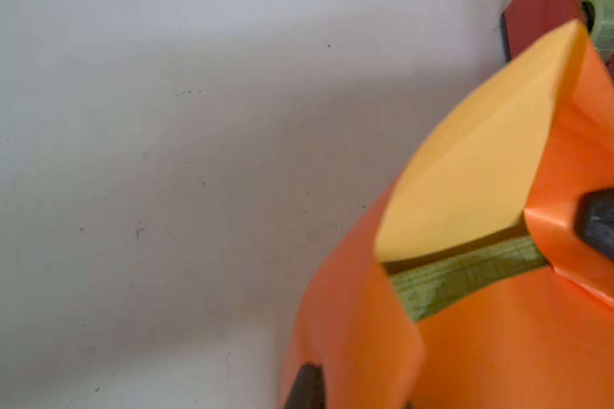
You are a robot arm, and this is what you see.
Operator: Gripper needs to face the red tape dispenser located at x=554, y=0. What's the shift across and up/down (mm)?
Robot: right: 144 and up: 60
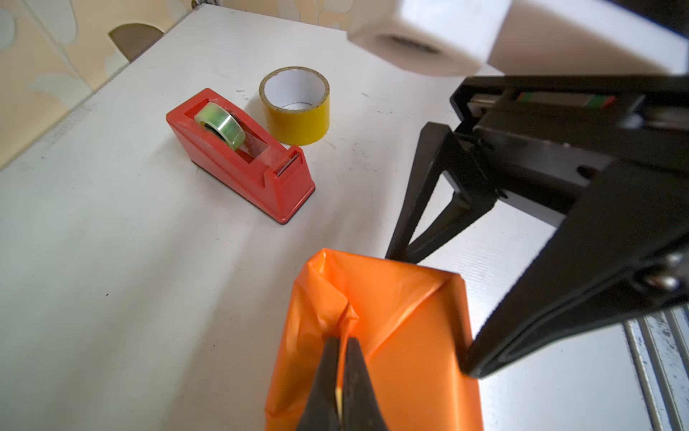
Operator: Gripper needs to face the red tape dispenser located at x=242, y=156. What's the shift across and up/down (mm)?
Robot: left: 98 and up: 29
